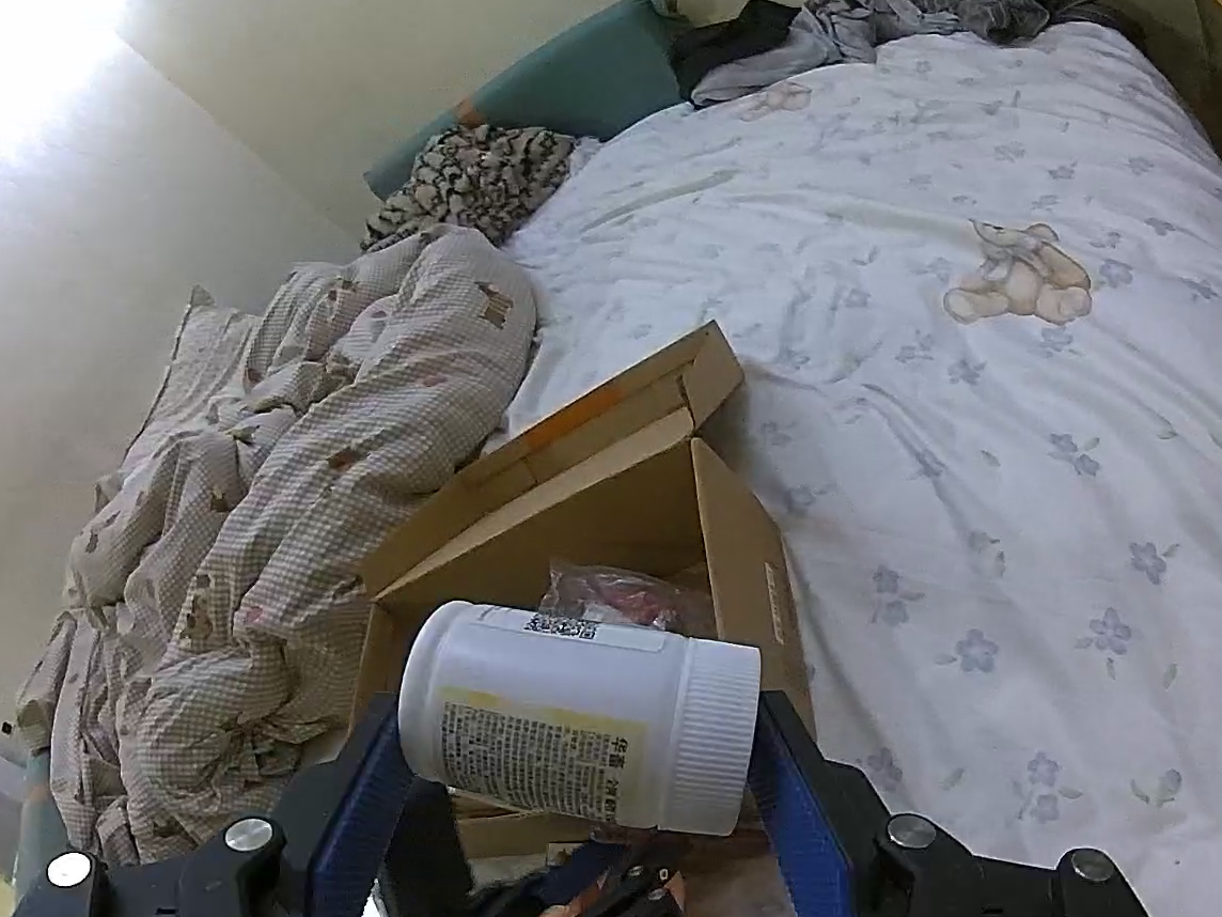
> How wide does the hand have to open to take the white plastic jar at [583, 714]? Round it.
About 3 cm across.
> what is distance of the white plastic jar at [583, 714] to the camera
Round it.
Depth: 10 cm.
